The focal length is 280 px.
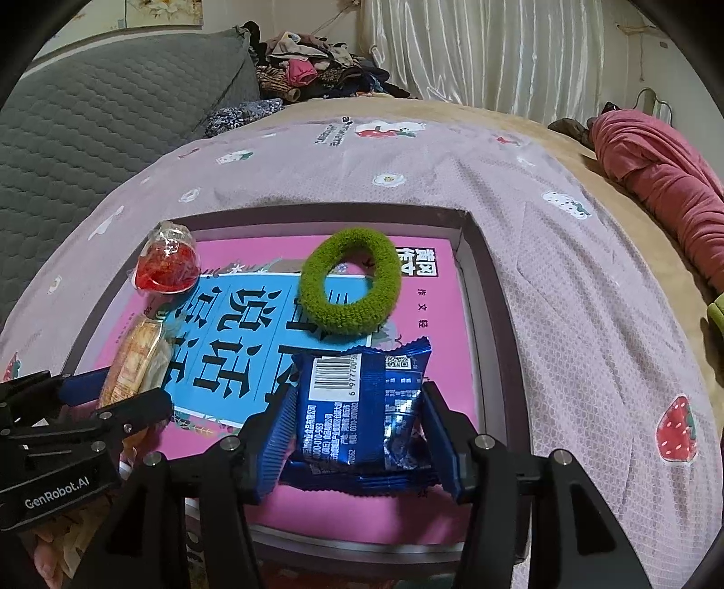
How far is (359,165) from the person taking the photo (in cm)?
31.2

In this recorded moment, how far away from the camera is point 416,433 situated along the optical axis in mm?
104

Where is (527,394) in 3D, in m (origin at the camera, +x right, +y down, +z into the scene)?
(0.075, 0.035, 0.104)

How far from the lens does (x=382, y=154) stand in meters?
0.34

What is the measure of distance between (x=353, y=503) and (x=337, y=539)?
2.0cm

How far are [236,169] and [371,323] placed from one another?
35.2 cm

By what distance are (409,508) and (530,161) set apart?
0.52 m

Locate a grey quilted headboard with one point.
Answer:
(91, 135)

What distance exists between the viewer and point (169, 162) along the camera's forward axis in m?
0.47

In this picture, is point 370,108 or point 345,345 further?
point 370,108

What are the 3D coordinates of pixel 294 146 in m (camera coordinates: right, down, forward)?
(-0.112, -0.293, 0.404)

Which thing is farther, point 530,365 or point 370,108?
point 370,108

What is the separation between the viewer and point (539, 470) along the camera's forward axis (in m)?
0.06

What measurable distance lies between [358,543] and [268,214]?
242mm

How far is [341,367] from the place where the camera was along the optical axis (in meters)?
0.12

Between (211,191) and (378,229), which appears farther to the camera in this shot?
(211,191)

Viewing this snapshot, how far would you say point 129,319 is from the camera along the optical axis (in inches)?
7.18

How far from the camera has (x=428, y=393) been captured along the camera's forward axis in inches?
4.13

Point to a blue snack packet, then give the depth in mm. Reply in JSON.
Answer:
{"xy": [362, 407], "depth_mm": 110}
